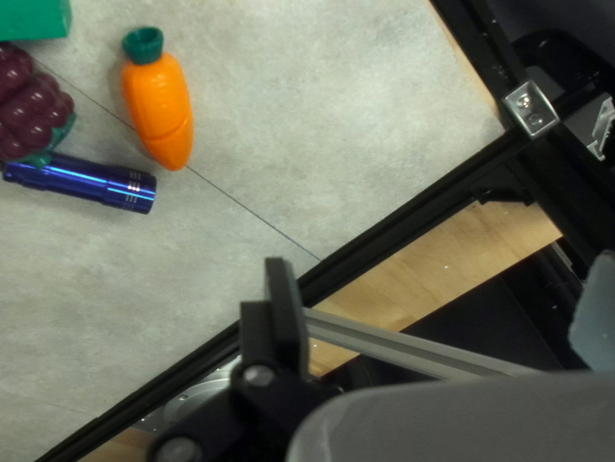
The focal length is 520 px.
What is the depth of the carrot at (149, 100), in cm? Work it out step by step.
True span ~ 3.4 cm
Edge pixels: (125, 107), (188, 91)
Span in pixels = sqrt((188 - 125)**2 + (107 - 91)**2) = 65 px
Depth = focal length * true span / span in pixels = 520 * 3.4 / 65 = 27.2 cm
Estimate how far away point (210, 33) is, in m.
0.278
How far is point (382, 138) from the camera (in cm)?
34.4
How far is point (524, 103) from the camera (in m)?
0.334
